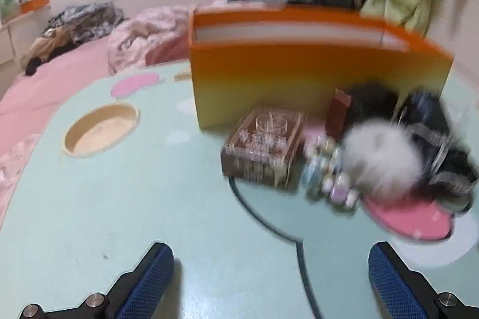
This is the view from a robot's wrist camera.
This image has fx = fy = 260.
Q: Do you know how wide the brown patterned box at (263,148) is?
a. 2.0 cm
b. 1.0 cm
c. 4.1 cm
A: c. 4.1 cm
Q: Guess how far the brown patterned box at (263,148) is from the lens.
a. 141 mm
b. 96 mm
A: a. 141 mm
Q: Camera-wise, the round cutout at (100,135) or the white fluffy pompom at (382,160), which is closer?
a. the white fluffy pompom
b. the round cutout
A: a. the white fluffy pompom
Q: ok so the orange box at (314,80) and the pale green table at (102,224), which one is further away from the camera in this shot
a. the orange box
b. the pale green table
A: a. the orange box
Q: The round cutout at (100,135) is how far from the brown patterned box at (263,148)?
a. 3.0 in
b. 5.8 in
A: b. 5.8 in
